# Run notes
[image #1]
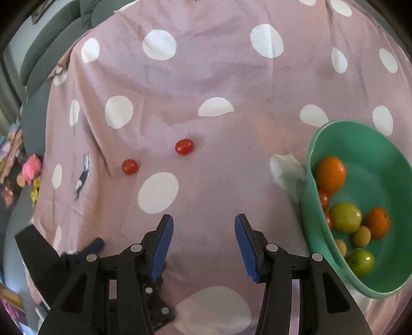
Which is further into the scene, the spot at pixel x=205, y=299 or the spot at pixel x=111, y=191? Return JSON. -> {"answer": "spot at pixel x=111, y=191"}
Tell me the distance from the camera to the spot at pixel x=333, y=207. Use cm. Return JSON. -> {"answer_cm": 13.1}
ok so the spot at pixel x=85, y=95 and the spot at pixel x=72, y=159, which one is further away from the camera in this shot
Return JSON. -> {"answer": "spot at pixel x=72, y=159"}
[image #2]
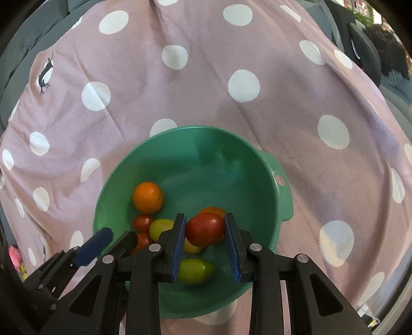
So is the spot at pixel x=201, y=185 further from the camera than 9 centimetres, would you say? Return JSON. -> {"answer": true}
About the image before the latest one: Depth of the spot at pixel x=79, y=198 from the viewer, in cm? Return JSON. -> {"answer_cm": 21.0}
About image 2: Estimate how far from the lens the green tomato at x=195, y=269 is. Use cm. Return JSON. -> {"answer_cm": 14.5}
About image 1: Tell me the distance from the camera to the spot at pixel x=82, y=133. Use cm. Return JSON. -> {"answer_cm": 25.8}
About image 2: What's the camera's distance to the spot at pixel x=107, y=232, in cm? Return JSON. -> {"answer_cm": 14.0}
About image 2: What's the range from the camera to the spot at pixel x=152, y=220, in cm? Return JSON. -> {"answer_cm": 20.7}
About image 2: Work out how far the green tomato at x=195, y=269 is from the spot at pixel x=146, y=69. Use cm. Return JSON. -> {"answer_cm": 37.0}
